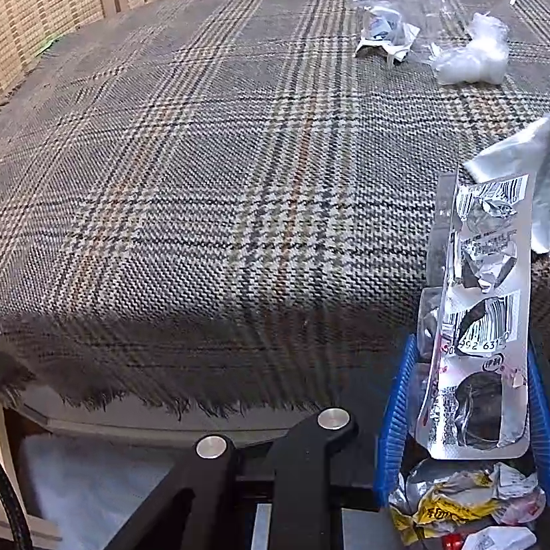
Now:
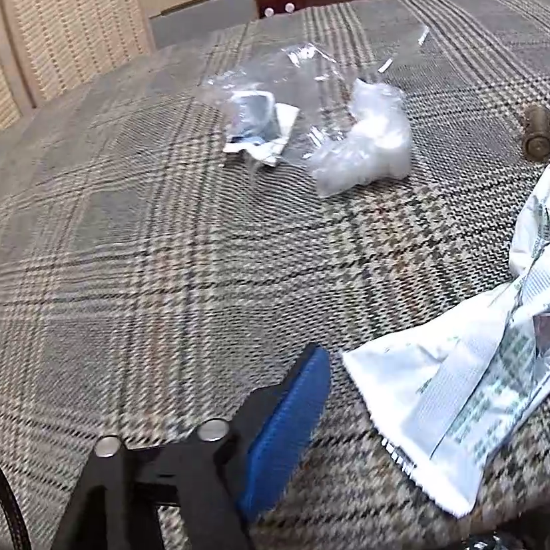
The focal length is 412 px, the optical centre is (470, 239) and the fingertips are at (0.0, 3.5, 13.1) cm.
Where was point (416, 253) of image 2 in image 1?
[508, 123]
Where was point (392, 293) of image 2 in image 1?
[492, 140]
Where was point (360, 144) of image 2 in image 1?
[475, 53]
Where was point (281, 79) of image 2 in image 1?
[408, 6]
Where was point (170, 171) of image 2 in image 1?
[306, 54]
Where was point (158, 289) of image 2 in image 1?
[306, 118]
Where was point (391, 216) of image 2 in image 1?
[490, 102]
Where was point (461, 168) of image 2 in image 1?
[537, 87]
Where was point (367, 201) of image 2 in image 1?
[473, 91]
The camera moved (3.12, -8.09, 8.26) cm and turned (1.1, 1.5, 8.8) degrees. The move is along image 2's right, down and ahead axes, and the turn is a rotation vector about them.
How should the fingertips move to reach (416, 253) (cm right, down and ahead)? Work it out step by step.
Match in image 1: (508, 123)
Lens distortion: small
Corrected for the turn = (508, 123) rotated by (-1.1, -1.5, -8.8) degrees = (480, 128)
Shift in y = 128 - 253 = -125 px
Pixels from centre = 128 - 239 = -111 px
Depth = (focal length · move down - pixels from centre · move ahead) / shift = (412 · (-8.09) - (-111) · 8.26) / (-125) = (-3333.08 - (-916.86)) / (-125) = -2416.22 / (-125) = 19.3 cm
Right of the camera = (x - centre x) · depth / focal length = (416 - 470) · 19.3 / 412 = -2.5 cm
Down from the camera = (y - centre y) · depth / focal length = (253 - 239) · 19.3 / 412 = 0.7 cm
Offset = (right, down, depth) - fingertips = (-2.5, 0.7, 19.3) - (0.0, 3.5, 13.1) = (-2.5, -2.8, 6.2) cm
Would closing now pinch that exact spot? no
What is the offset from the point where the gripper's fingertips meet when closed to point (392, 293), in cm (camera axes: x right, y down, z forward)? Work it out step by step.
Match in image 1: (492, 140)
Lens distortion: small
Corrected for the turn = (492, 140) rotated by (-1.1, -1.5, -8.8) degrees = (466, 147)
Shift in y = 147 - 293 = -146 px
Pixels from centre = 147 - 239 = -92 px
Depth = (focal length · move down - pixels from centre · move ahead) / shift = (412 · (-8.09) - (-92) · 8.26) / (-146) = (-3333.08 - (-759.92)) / (-146) = -2573.16 / (-146) = 17.6 cm
Right of the camera = (x - centre x) · depth / focal length = (392 - 470) · 17.6 / 412 = -3.3 cm
Down from the camera = (y - centre y) · depth / focal length = (293 - 239) · 17.6 / 412 = 2.3 cm
Offset = (right, down, depth) - fingertips = (-3.3, 2.3, 17.6) - (0.0, 3.5, 13.1) = (-3.3, -1.2, 4.5) cm
Would closing now pinch that exact spot? no
